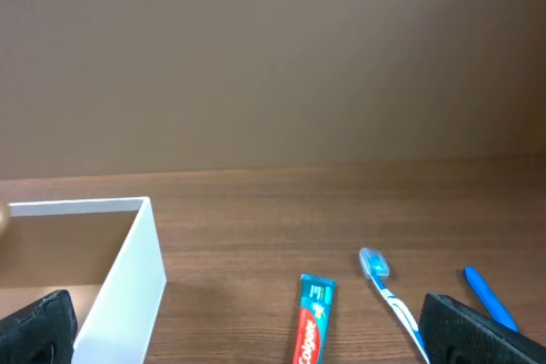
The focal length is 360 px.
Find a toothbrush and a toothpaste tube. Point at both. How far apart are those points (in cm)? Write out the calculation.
Toothbrush: at (375, 266), depth ≈ 37.2 cm
Toothpaste tube: at (318, 287), depth ≈ 34.8 cm
Difference across the image ≈ 6.4 cm
Depth difference = 37.2 − 34.8 = 2.4 cm
Straight-line distance = √(difference across the image² + depth difference²) = √(6.4² + 2.4²) = 6.8 cm
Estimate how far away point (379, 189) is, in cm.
54.0
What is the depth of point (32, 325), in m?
0.08
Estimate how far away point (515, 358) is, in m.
0.06
